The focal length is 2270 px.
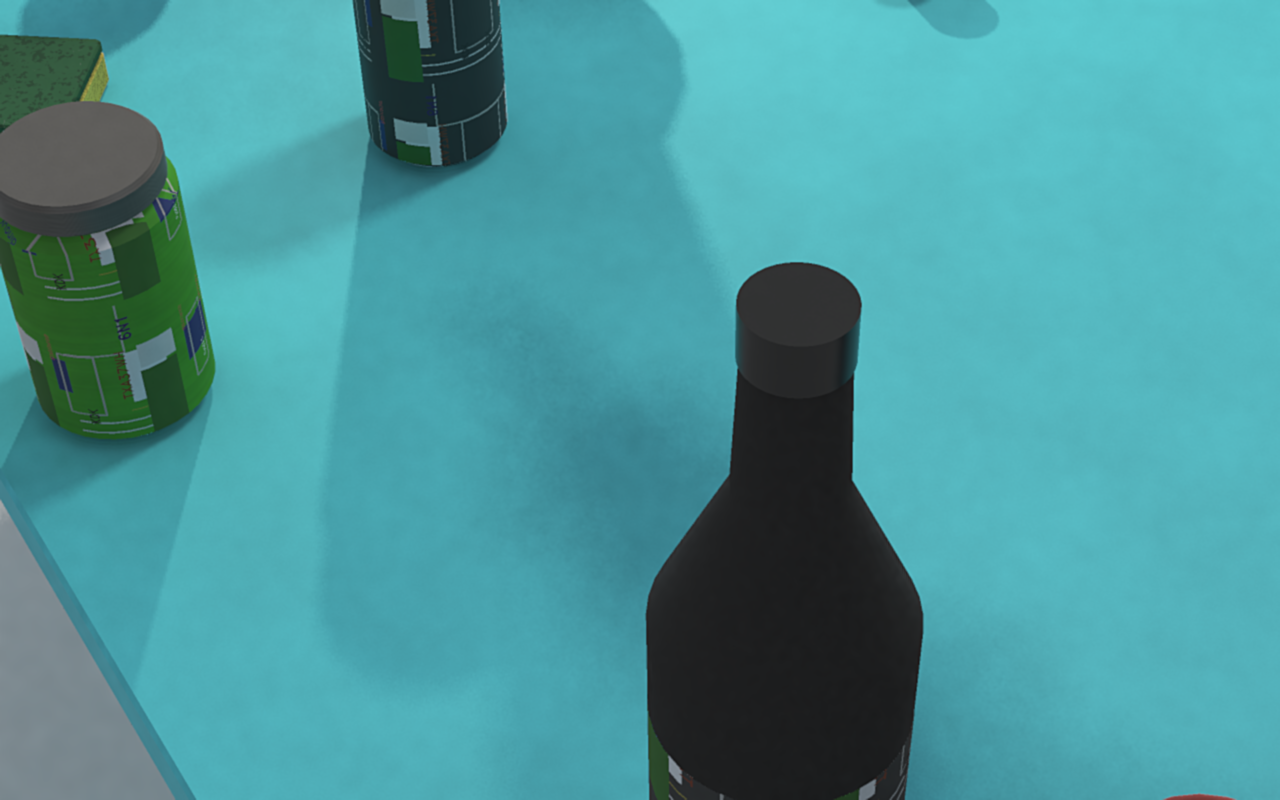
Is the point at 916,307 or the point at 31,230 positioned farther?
the point at 916,307

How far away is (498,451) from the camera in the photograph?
92.7 centimetres

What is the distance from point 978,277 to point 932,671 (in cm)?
22.3

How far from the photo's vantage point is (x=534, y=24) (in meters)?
1.138

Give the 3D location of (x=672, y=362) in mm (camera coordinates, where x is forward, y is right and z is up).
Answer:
(963, 14, 16)

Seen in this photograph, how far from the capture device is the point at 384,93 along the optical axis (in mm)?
1030

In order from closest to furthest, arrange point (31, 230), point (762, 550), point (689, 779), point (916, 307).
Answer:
point (762, 550) < point (689, 779) < point (31, 230) < point (916, 307)

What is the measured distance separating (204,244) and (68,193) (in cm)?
17.1

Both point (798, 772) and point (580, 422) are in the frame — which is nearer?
point (798, 772)

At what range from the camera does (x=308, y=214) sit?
1.036 m

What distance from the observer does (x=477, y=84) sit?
1.029 meters

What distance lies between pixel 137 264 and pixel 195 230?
0.159m

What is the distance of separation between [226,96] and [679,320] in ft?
0.891

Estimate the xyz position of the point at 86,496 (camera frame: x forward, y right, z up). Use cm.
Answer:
(91.3, -22.2, -3.9)

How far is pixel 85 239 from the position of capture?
0.858 metres

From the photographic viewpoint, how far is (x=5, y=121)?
1048 millimetres

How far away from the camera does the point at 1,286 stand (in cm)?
100.4
